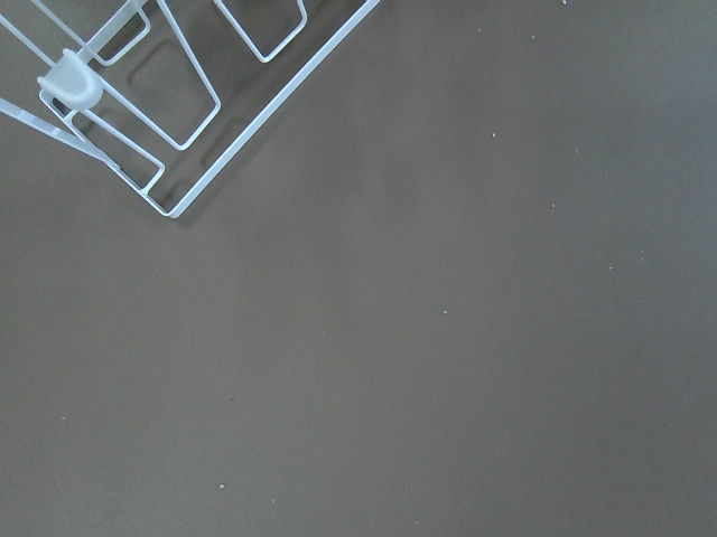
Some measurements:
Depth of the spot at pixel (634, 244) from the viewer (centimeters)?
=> The camera is 37.0 cm from the spot at pixel (634, 244).
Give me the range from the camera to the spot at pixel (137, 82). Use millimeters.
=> Depth: 383 mm.
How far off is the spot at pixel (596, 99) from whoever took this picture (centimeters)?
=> 37.4 cm.
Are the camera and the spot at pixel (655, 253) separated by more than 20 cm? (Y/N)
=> Y.
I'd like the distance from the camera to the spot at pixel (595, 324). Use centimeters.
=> Depth: 36.9 cm.
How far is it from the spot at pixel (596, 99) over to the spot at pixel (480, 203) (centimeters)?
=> 11.3 cm or so.
